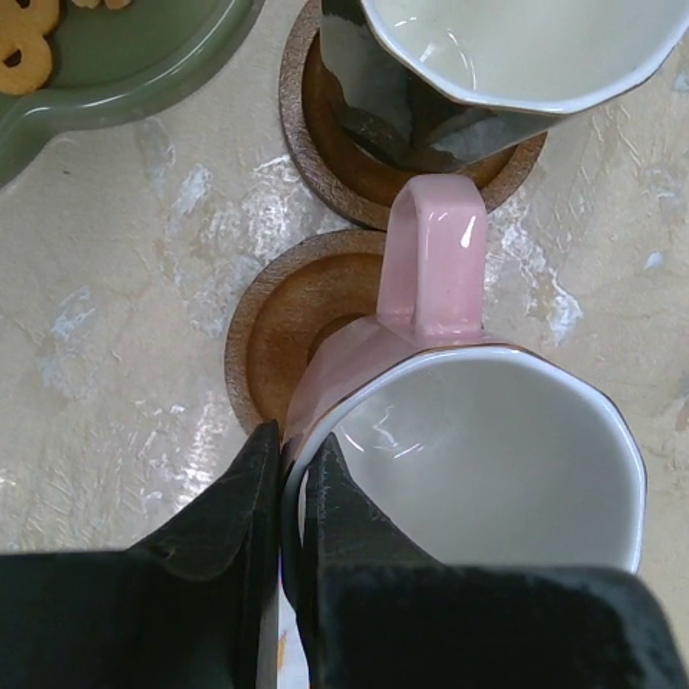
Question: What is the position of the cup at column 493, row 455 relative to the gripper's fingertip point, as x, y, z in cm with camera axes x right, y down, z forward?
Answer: (5.6, 0.6, 1.2)

